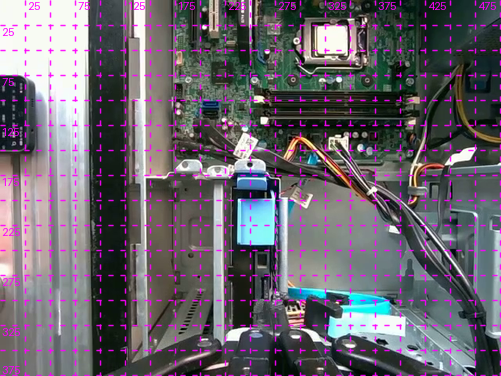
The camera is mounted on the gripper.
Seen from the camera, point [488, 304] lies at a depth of 17.3 centimeters.
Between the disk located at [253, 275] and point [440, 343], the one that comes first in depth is the disk located at [253, 275].
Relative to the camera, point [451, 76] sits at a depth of 30.0 centimeters.
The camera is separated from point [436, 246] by 22.8 centimeters.
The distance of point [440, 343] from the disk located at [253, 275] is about 18.0 centimeters.
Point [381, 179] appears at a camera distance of 31.8 centimeters.
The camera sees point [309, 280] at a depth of 33.3 centimeters.
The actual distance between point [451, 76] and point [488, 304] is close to 22.7 centimeters.
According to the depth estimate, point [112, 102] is 15.3 centimeters from the camera.
